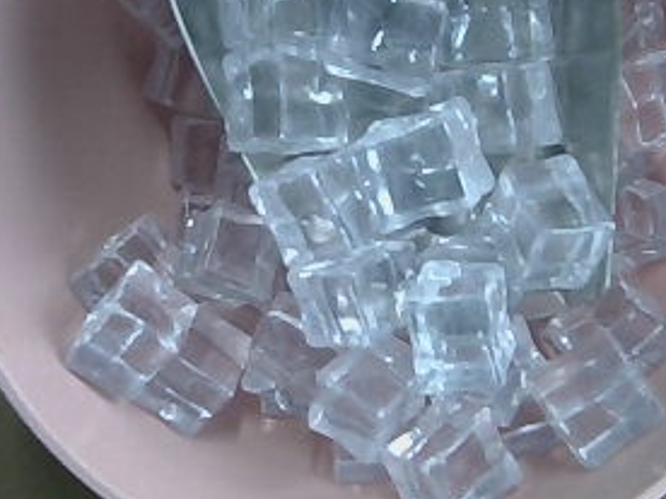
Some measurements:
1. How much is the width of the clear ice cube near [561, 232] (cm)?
2.1 centimeters
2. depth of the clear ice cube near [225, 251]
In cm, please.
28.8 centimeters
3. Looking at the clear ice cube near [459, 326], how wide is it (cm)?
2.4 centimeters
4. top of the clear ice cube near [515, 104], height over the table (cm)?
8.8 centimeters
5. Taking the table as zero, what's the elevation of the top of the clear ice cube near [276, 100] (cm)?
8.8 centimeters
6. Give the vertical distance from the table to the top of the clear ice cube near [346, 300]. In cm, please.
8.7 centimeters
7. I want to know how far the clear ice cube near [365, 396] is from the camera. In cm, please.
26.7 centimeters
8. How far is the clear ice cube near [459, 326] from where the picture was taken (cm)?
25.5 centimeters
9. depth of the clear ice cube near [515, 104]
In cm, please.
25.5 centimeters
